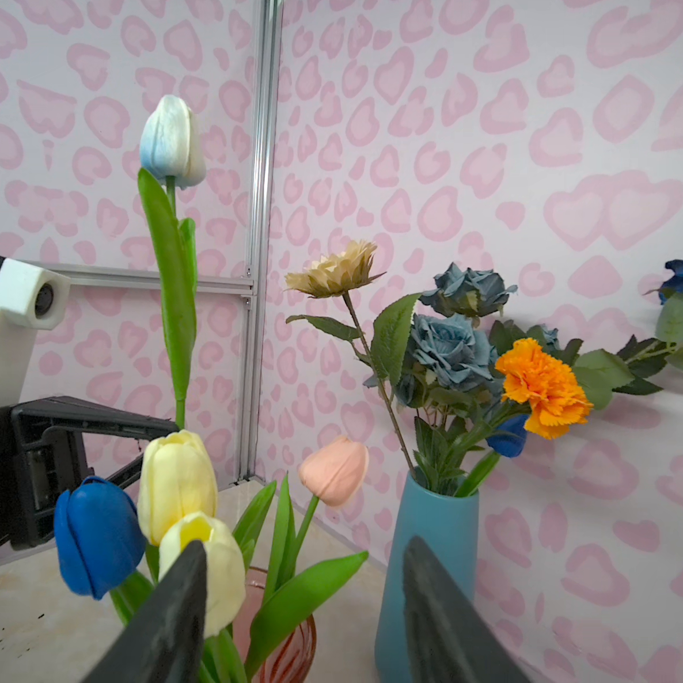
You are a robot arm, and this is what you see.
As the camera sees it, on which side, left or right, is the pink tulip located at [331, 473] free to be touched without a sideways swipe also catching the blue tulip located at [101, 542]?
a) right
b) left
a
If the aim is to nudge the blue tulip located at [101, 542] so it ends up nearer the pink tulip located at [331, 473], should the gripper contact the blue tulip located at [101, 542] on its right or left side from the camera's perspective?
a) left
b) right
a
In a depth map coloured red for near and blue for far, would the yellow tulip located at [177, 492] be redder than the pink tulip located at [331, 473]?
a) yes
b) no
a
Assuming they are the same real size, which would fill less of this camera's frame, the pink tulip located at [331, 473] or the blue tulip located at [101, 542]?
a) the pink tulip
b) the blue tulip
a
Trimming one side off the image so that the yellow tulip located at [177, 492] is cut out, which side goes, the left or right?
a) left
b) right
a
